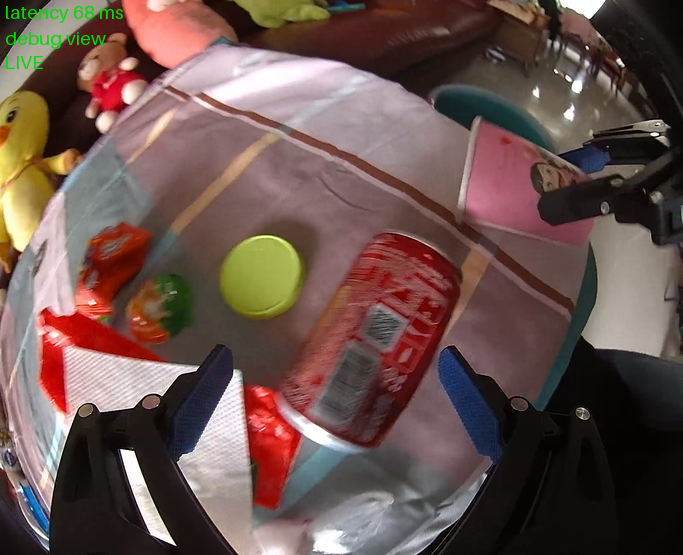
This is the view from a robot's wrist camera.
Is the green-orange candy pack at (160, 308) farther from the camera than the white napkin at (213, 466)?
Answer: yes
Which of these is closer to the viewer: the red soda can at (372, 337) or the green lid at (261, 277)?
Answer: the red soda can
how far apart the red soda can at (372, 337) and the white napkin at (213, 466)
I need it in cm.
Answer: about 12.0 centimetres
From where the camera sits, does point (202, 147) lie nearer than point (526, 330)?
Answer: no
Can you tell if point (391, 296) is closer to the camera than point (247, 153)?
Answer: yes
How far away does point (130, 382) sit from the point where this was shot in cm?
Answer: about 11.1 centimetres
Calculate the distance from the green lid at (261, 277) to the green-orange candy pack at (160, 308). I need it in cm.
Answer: about 7.8 centimetres
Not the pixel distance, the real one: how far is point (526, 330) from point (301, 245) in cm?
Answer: about 16.3 centimetres
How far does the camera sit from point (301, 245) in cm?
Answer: about 17.5 centimetres
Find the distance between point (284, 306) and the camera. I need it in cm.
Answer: about 15.6 centimetres
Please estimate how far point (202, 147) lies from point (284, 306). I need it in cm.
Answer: about 20.8 centimetres
